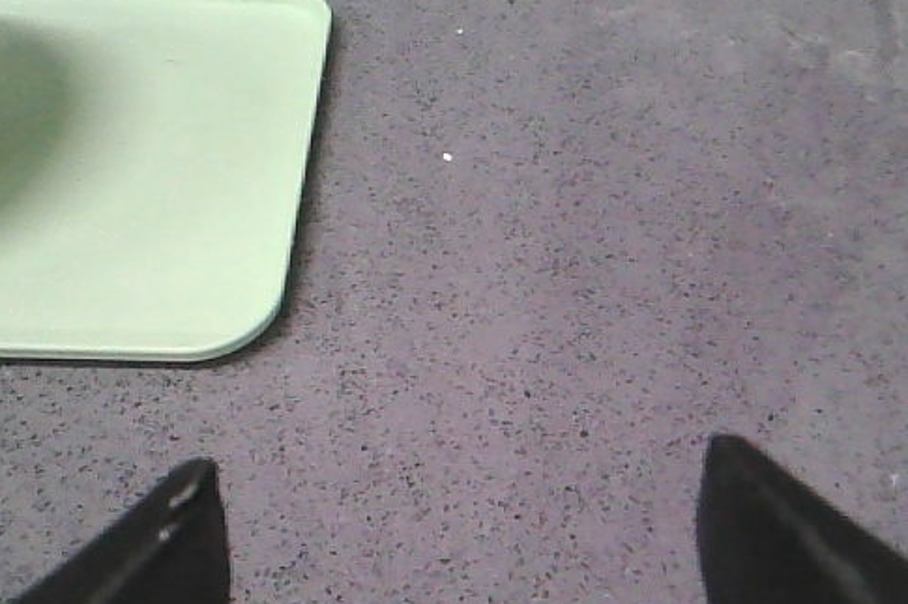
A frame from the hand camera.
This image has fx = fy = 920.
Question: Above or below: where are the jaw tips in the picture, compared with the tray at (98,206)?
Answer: In the picture, the jaw tips are below the tray at (98,206).

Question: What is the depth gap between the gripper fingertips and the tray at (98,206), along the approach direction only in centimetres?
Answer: The tray at (98,206) is 30.1 centimetres ahead.

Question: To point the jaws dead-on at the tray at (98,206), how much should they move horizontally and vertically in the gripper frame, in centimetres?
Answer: Move 16.5 centimetres to the left and 5.1 centimetres down.

